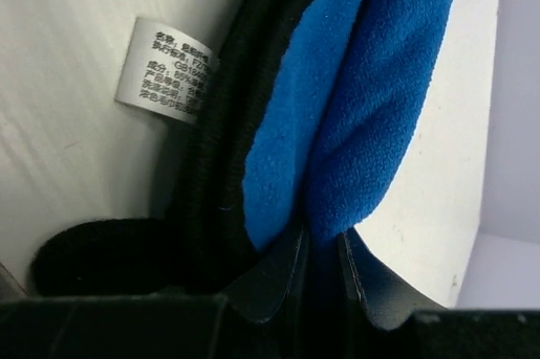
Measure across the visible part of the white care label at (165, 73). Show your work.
Actual size ≈ 2.2 cm
Opposite edges: (154, 112), (179, 31)
Size in pixels = √((179 - 154)² + (112 - 31)²) = 85 px
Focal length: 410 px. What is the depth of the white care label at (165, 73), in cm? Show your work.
Depth = focal length × actual size / size in pixels = 410 × 2.2 / 85 = 10.6 cm
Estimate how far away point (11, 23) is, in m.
0.075
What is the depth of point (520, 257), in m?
0.864
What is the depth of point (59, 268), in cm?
8.6
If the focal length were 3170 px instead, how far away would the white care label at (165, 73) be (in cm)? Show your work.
Depth = focal length × actual size / size in pixels = 3170 × 2.2 / 85 = 82.0 cm
